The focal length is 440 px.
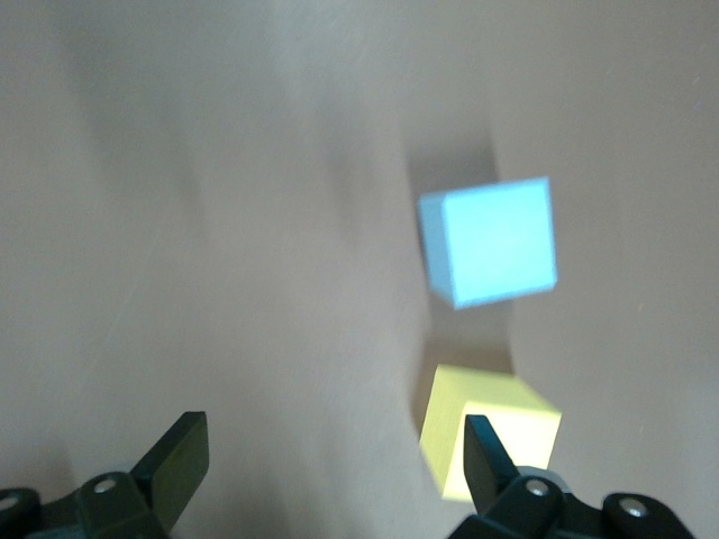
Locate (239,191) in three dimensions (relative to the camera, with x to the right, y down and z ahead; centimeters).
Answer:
(-7.9, -5.3, 27.7)

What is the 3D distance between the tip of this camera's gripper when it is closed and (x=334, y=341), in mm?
137

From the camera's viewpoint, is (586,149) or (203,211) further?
(586,149)

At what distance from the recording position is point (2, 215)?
0.265 metres

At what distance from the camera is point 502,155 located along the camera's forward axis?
0.292 metres

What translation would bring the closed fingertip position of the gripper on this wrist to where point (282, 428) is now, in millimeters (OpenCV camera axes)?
(-46, 46, 142)

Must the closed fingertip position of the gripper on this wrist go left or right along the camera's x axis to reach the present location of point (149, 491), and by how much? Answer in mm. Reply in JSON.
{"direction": "left", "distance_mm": 46}

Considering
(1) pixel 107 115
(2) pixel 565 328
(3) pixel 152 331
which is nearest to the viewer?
(1) pixel 107 115

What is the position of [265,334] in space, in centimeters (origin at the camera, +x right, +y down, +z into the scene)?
(-6.6, 4.0, 29.4)

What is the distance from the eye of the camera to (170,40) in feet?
0.851

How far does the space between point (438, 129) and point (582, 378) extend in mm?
213

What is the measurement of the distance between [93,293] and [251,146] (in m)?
0.138

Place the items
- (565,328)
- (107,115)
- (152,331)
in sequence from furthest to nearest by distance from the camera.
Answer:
(565,328) > (152,331) > (107,115)

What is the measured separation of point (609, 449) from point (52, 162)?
0.441 metres

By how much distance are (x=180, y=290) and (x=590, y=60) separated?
0.312 metres

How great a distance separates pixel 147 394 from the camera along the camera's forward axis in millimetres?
292

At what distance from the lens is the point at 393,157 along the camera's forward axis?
0.934ft

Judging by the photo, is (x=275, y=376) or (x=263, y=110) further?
(x=275, y=376)

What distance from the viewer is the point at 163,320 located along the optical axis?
0.936ft

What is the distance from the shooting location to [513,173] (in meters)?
0.295

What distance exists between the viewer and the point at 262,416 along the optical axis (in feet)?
0.994

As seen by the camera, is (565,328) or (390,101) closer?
(390,101)

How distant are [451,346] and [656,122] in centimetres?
21.2

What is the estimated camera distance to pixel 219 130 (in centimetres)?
27.0

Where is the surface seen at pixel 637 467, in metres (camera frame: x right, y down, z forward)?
(0.219, 0.154, 0.344)

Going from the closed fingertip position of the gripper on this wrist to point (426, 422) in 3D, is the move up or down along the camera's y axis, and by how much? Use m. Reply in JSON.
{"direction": "down", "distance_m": 0.045}

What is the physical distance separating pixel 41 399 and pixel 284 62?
0.270m
